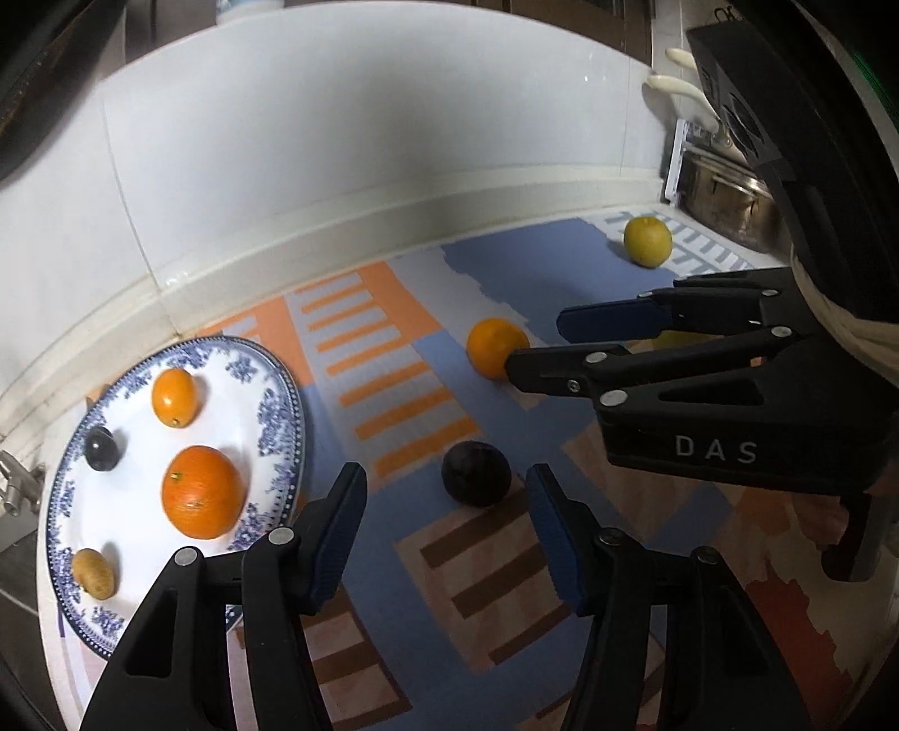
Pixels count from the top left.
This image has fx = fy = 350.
(1) Which direction, right or left, would a robot push the blue-patterned white plate near (x=251, y=417) to get it to the dark round plum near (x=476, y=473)?
Solution: Right
(2) With the gripper camera view in mind, would the dark round plum be narrower than 10 millimeters? Write 1 for yes and 0 for no.
Solution: 0
